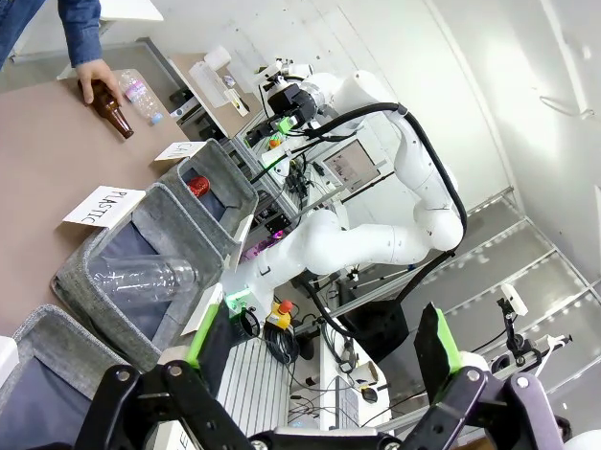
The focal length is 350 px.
**How much is the distance from the surface at x=207, y=237 to the surface at x=568, y=403? Answer in a sentence.**
The surface at x=207, y=237 and the surface at x=568, y=403 sit about 2.63 m from each other.

**Can you tell how far the surface at x=473, y=142 is from the camera? Answer in a sentence.**
Along the camera's viewing axis, the surface at x=473, y=142 is 3.29 m out.

**Q: distance between the surface at x=473, y=142 and the surface at x=165, y=236? Answer in a sentence.**
Measured point to point, the surface at x=473, y=142 and the surface at x=165, y=236 are 3.49 m apart.

**In this picture, how far from the camera is the surface at x=207, y=237? Answer in a sentence.**
The distance between the lens and the surface at x=207, y=237 is 0.74 m.

**Estimate the distance from the camera to the surface at x=568, y=403. Answer in a sentence.**
The distance between the lens and the surface at x=568, y=403 is 1.70 m.

**Judging from the image, how far is the surface at x=565, y=191 from the surface at x=508, y=76? Answer in a sentence.**
The segment joining the surface at x=565, y=191 and the surface at x=508, y=76 has a length of 1.08 m.

**Of the two, the surface at x=165, y=236 and the surface at x=565, y=191, which one is farther back? Answer in a sentence.**
Out of the surface at x=165, y=236 and the surface at x=565, y=191, the one further from the camera is the surface at x=565, y=191.

**Find the distance between the surface at x=223, y=33 and the camera. Answer in a sentence.**
The image puts the surface at x=223, y=33 at a depth of 2.89 m.

